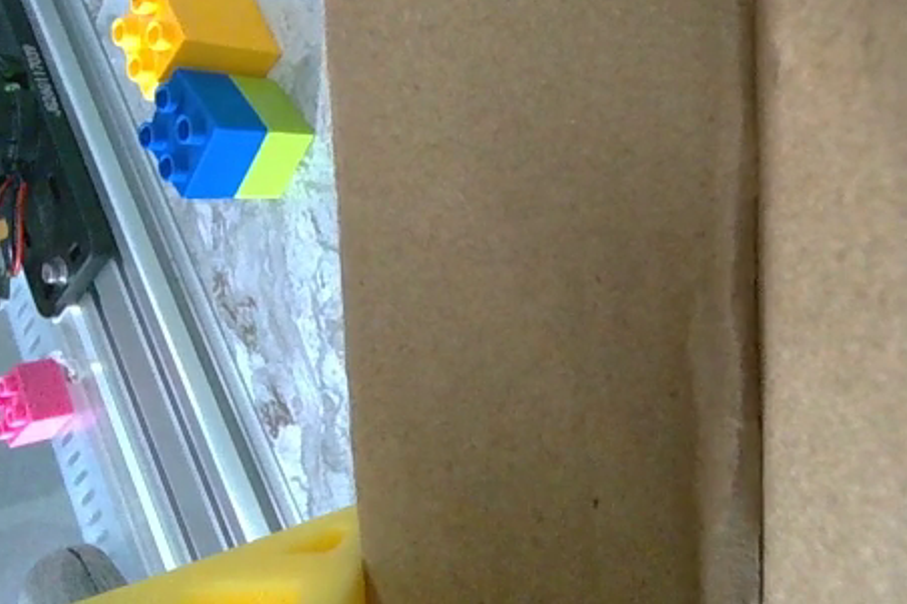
Q1. What move in the plane normal to the approach direction makes the tool tip face the cardboard located at <623, 43> head-on (mm)? Tell me briefly.
A1. Shift it 5 millimeters right and 59 millimeters up.

